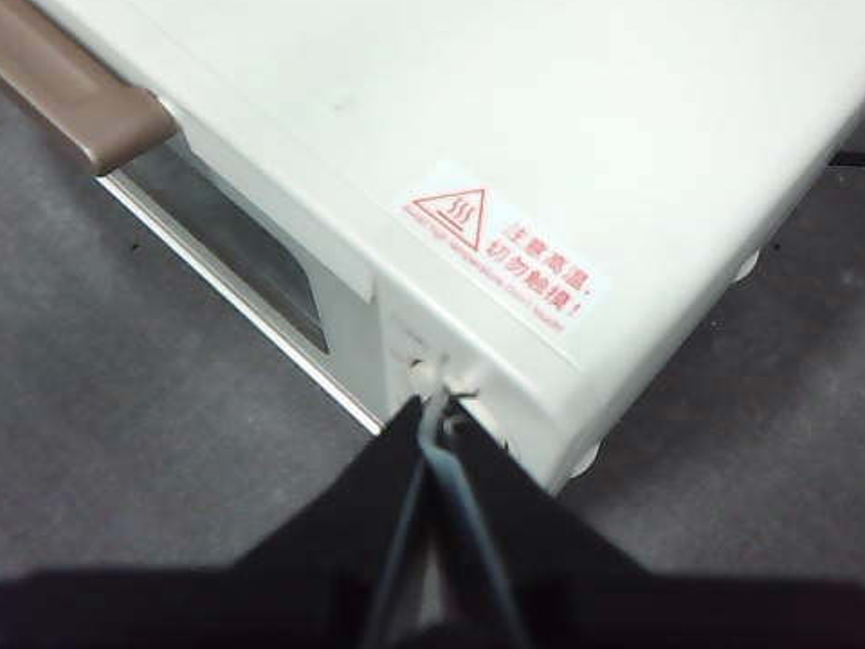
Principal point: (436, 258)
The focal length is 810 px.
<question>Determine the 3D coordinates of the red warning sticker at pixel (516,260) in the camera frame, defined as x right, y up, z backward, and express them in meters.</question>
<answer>[0.019, 0.000, -0.192]</answer>
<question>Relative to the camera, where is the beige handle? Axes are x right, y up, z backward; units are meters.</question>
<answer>[-0.089, 0.038, -0.221]</answer>
